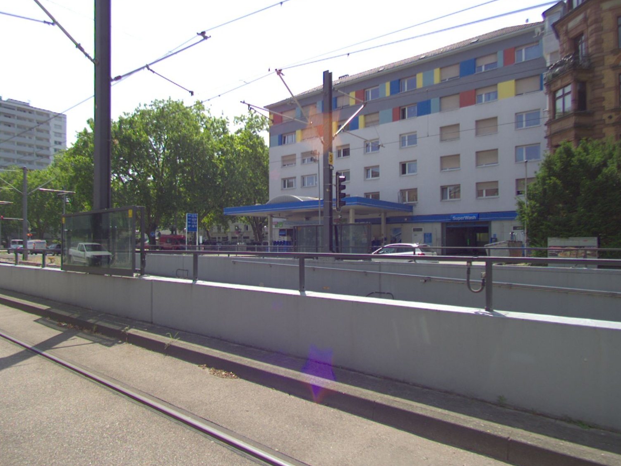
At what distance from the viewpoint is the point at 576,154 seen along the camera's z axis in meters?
22.0

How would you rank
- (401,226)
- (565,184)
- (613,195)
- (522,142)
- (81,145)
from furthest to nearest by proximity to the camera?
(81,145) > (401,226) > (522,142) > (565,184) > (613,195)

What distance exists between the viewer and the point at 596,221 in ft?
69.4

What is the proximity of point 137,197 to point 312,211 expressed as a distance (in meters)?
24.8

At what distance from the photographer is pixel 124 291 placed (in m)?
6.88

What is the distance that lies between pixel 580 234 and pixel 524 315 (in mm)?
13673

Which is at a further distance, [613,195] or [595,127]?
[595,127]

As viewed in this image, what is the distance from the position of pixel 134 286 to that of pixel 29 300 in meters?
4.28

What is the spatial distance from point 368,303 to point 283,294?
10.7ft

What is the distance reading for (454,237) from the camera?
45099mm

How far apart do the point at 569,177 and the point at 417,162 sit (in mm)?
20854

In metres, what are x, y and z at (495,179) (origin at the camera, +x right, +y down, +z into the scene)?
(16.27, -4.59, 38.34)

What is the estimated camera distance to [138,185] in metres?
50.8

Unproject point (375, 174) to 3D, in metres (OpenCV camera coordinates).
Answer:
(6.92, -6.25, 45.97)

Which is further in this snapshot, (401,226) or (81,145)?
(81,145)

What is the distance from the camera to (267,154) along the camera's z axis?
63584 millimetres

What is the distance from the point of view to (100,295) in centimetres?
729

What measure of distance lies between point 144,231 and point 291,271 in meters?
8.41

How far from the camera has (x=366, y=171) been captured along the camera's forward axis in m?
46.4

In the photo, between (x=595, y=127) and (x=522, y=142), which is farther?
(x=522, y=142)

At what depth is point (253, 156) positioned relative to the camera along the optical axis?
63746mm

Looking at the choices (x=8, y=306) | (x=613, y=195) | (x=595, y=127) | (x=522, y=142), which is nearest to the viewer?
(x=8, y=306)

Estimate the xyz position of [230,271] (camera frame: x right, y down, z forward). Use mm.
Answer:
(-3324, 1531, 16776)
